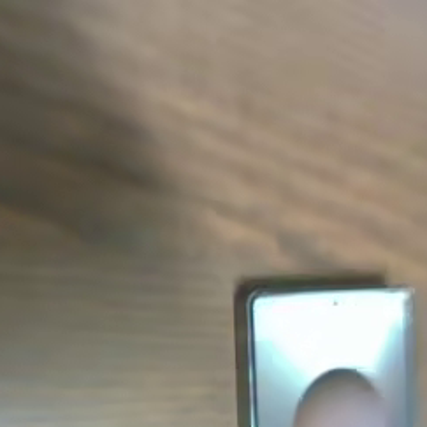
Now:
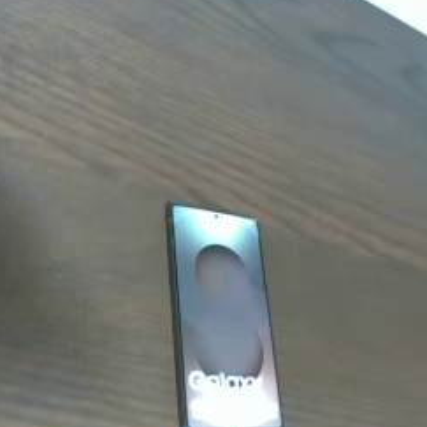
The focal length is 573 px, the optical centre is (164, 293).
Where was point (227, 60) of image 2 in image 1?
out of view
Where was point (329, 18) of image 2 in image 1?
out of view
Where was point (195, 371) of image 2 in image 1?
out of view
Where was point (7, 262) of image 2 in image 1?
out of view
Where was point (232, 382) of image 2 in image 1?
out of view
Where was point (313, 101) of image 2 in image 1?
out of view
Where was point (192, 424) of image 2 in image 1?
out of view
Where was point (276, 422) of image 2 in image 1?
out of view
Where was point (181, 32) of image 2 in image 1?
out of view
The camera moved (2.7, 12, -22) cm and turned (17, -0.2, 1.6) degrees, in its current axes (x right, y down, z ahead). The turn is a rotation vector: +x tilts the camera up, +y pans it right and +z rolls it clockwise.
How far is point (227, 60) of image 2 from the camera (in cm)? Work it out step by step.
Same point in image 1: out of view, so can't triangulate
Depth ≈ 50.1 cm
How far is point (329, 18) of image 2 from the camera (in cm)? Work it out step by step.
Same point in image 1: out of view, so can't triangulate
Depth ≈ 60.9 cm
